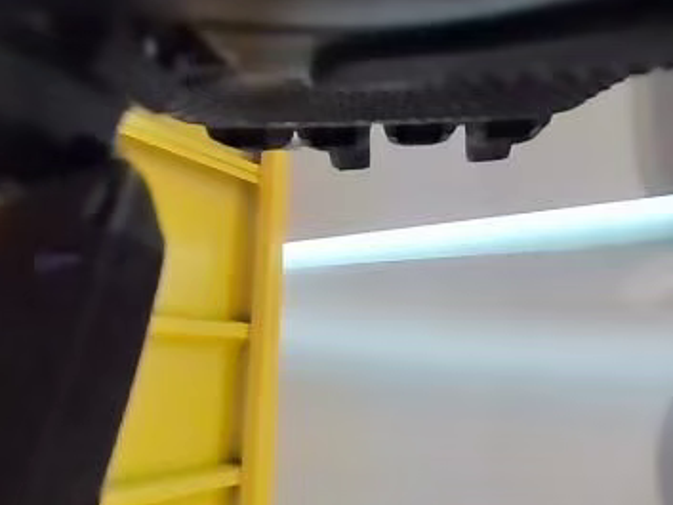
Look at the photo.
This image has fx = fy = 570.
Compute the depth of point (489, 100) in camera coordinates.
Its depth is about 2.8 inches.
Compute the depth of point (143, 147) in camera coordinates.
Its depth is about 9.6 inches.
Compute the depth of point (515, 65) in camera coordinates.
Its depth is about 2.4 inches.
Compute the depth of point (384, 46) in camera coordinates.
Its depth is about 2.3 inches.
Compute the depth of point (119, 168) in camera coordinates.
Its depth is about 2.2 inches.
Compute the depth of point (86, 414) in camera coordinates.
Its depth is about 2.2 inches.
